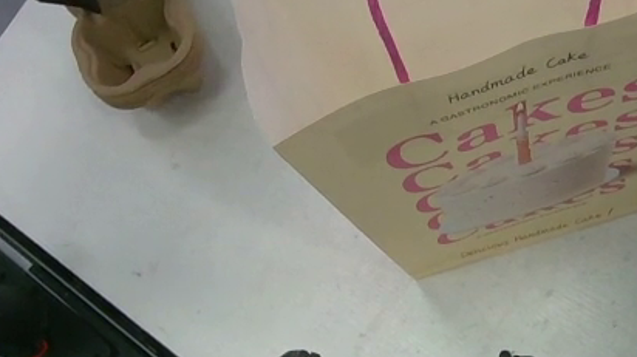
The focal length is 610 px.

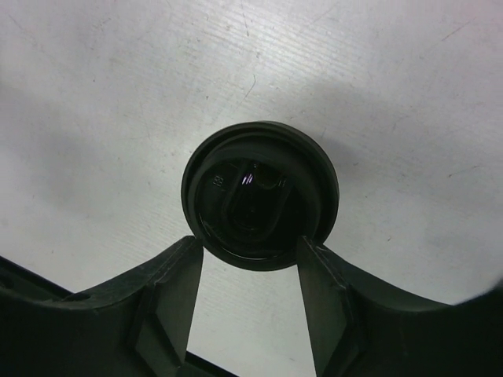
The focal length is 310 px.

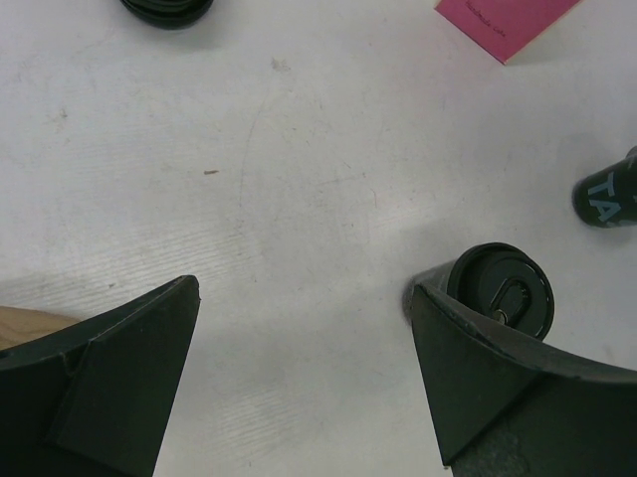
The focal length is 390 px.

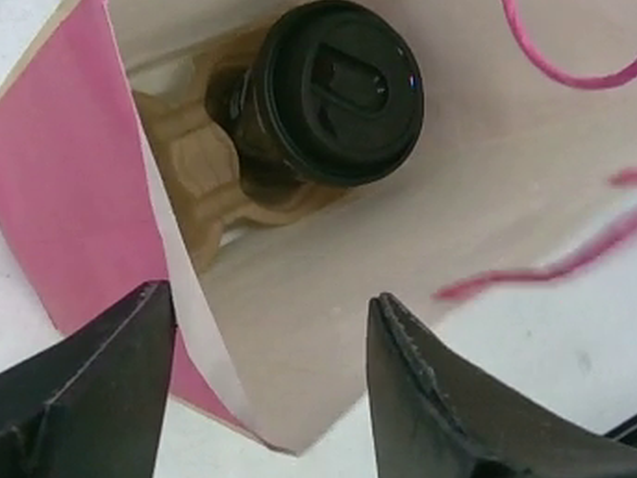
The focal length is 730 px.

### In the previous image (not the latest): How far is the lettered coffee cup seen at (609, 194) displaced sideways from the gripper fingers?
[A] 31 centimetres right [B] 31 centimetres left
A

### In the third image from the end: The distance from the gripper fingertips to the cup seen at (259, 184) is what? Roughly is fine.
2 centimetres.

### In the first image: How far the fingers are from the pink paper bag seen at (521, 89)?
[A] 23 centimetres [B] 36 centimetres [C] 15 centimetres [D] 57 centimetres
C

